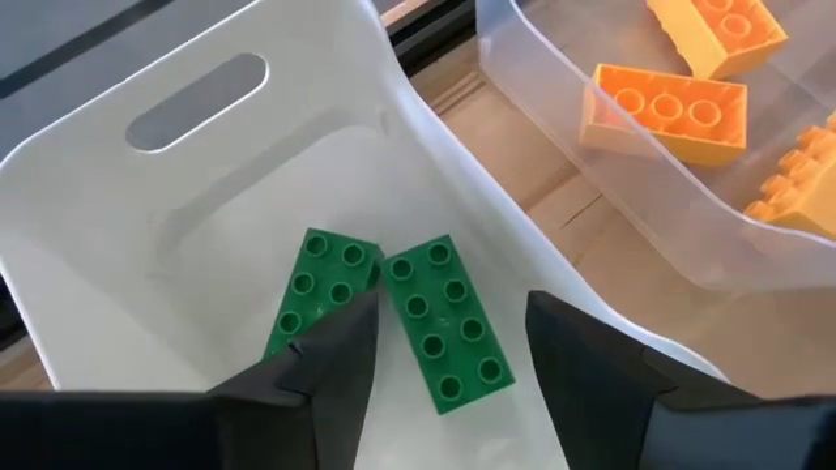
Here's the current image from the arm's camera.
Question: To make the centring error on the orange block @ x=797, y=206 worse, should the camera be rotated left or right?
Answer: left

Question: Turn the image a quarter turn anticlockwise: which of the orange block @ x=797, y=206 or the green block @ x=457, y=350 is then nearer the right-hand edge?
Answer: the green block

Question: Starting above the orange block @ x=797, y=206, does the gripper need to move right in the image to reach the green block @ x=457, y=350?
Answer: no

